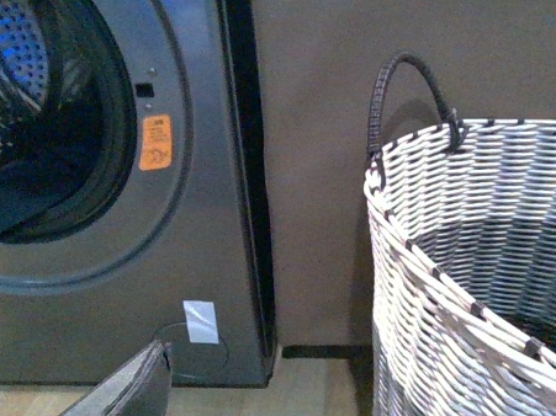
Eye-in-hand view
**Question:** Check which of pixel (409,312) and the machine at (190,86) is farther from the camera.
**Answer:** machine at (190,86)

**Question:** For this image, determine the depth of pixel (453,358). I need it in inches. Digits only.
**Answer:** 11

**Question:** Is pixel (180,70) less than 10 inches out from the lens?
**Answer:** No.

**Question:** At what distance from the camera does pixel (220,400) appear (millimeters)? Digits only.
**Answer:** 675

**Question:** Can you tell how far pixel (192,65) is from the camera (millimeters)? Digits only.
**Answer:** 473

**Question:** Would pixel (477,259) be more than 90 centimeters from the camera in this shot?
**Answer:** No.

